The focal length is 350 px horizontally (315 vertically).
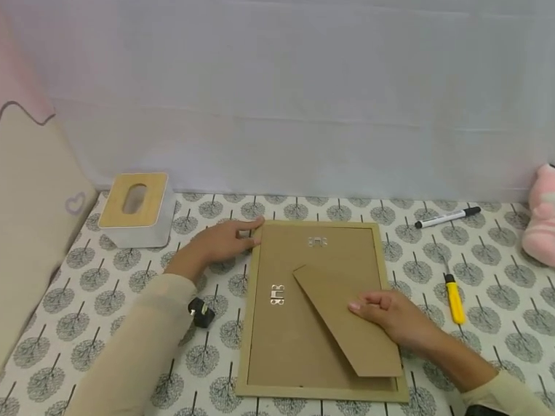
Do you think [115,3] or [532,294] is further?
[532,294]

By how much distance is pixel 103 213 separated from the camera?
0.612 metres

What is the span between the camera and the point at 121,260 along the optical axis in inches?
25.35

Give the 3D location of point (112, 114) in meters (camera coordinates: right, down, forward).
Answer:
(-0.293, -0.184, 0.615)

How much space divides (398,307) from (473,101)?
0.387 m

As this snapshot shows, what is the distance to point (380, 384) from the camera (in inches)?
19.43

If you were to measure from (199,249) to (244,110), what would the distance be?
0.900ft

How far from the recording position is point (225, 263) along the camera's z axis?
635mm

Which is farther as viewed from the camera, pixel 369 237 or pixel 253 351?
pixel 369 237

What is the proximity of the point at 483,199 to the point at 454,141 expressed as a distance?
0.179 meters

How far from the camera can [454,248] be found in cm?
64.2

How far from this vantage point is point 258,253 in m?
0.634

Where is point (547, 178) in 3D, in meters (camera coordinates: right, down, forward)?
(0.484, -0.058, 0.614)

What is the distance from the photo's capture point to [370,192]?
2.343 ft

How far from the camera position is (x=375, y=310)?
0.489 meters

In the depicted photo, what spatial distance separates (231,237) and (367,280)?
0.244 meters

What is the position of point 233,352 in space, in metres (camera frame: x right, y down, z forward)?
(-0.067, 0.243, 0.538)

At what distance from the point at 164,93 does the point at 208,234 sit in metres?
0.274

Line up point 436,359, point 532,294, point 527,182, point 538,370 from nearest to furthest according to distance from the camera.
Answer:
point 436,359 → point 538,370 → point 532,294 → point 527,182

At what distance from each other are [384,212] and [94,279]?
1.837ft

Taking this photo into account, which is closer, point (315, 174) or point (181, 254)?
point (181, 254)

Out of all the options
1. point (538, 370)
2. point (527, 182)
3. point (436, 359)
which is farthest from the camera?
point (527, 182)

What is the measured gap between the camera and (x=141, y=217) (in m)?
0.614
